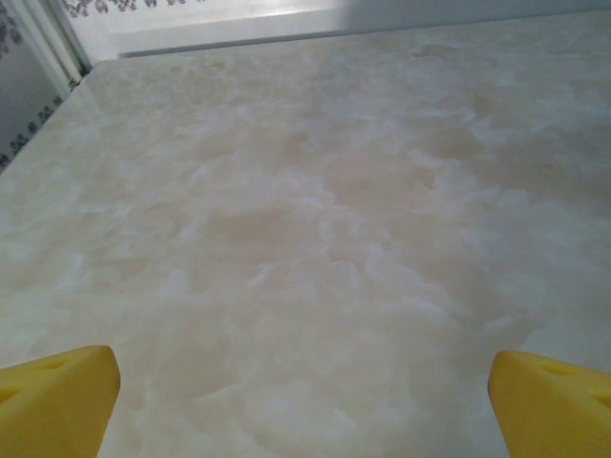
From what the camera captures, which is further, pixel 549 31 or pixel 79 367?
pixel 549 31

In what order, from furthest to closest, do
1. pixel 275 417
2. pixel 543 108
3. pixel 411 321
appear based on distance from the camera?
pixel 543 108 > pixel 411 321 > pixel 275 417

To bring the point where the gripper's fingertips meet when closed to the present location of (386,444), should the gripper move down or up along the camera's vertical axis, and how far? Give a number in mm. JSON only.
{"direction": "down", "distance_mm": 48}

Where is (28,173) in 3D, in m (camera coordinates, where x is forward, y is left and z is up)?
(0.299, 0.218, 0.047)

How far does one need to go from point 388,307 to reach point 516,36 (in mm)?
322

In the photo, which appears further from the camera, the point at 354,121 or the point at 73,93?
the point at 73,93

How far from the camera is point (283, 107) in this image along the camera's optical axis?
1.041 feet

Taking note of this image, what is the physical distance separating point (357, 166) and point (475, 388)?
15.3cm

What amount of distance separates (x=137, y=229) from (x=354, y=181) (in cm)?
14.3

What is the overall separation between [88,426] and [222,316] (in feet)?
0.35

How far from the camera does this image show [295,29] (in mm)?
435

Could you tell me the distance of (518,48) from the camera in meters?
0.34

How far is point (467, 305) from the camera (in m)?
0.18

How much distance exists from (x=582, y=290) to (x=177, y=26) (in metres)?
0.47

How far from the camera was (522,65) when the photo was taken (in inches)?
12.47

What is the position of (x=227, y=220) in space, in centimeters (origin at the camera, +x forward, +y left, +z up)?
(23.5, 4.5, 0.7)

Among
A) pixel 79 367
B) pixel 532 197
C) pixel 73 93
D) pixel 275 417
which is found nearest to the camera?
pixel 79 367

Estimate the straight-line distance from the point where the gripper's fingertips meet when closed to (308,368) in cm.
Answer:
7.9

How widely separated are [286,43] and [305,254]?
0.29m

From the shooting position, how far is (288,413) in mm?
156

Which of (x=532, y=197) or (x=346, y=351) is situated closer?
(x=346, y=351)

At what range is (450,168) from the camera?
9.53 inches

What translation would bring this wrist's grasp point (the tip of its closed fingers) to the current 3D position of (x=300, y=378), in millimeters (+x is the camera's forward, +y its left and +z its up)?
(71, 0, -30)

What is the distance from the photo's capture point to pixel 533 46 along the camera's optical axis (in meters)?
0.34

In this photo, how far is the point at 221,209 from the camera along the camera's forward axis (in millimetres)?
243

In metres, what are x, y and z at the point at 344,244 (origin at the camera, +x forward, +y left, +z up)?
(0.211, -0.025, -0.007)

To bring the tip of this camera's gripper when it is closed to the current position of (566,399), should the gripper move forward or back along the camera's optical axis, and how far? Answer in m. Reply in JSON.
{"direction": "back", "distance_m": 0.025}
